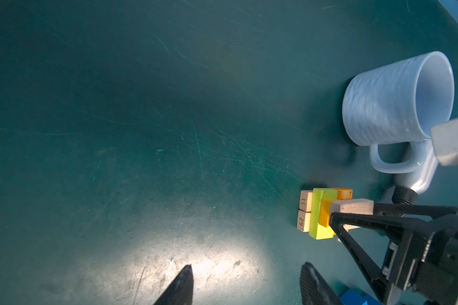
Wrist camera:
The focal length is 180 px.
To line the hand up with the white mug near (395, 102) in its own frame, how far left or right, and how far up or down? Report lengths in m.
0.169 m right, then 0.059 m up
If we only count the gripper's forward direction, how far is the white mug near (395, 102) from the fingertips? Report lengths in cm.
15.0 cm
